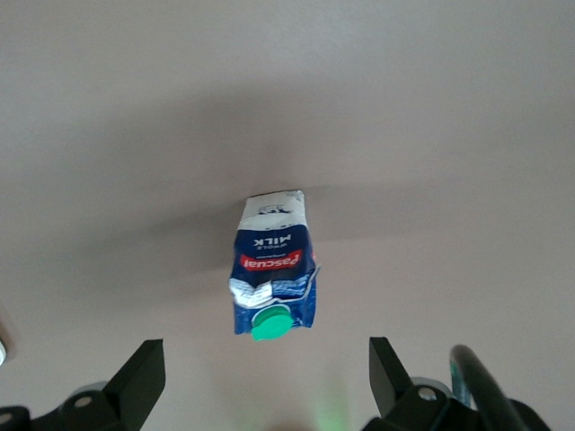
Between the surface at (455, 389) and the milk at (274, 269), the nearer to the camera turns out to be the surface at (455, 389).
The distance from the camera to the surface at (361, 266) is 50.0 centimeters.
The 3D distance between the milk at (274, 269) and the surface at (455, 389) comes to 17.4 centimeters.
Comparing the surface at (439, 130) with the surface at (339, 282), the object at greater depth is the surface at (339, 282).
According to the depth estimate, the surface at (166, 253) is 48.2 centimeters from the camera.
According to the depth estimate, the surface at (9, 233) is 46.2 centimeters from the camera.
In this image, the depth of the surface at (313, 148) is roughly 42.9 centimeters.
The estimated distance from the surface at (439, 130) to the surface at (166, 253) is 39.2 centimeters.
